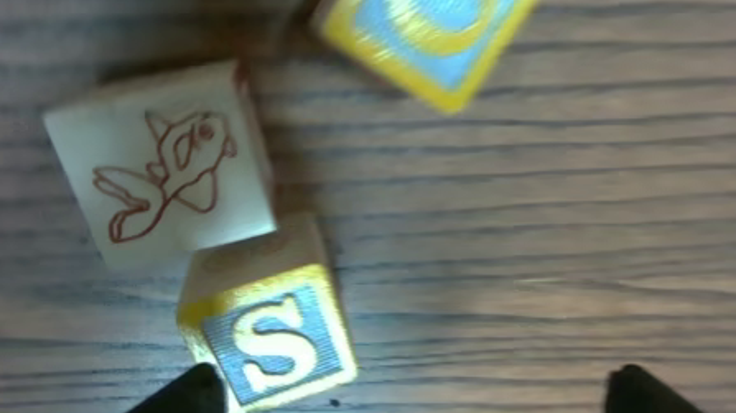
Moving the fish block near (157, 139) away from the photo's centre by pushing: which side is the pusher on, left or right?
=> right
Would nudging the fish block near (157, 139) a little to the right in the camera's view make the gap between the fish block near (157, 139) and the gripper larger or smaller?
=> smaller
